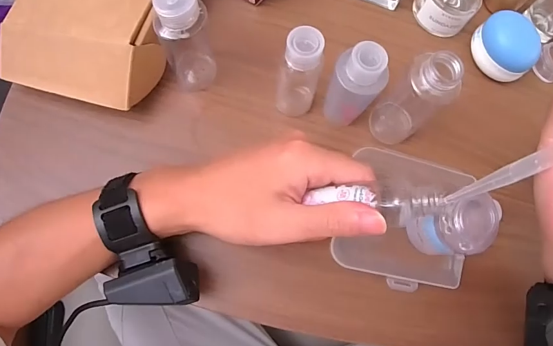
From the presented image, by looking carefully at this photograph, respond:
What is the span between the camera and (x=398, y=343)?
30.0 cm

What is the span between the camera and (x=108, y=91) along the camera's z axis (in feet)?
0.937

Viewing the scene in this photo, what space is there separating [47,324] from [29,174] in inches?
13.61

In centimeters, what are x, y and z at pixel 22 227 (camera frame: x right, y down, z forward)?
(-19.8, 4.1, 25.8)

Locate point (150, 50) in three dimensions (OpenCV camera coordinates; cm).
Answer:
(-9.9, -9.2, 28.4)

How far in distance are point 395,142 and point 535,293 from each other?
0.169m

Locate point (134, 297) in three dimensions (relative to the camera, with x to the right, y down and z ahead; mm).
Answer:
(-103, 87, 259)

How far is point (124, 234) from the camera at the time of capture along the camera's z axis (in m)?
0.245

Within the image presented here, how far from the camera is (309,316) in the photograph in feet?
0.988

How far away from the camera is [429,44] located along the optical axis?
354mm

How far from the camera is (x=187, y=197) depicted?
251 mm

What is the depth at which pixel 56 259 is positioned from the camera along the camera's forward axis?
248mm

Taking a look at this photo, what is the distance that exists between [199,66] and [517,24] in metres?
0.294

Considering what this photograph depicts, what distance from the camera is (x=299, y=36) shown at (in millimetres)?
228

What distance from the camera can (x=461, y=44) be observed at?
0.347 metres
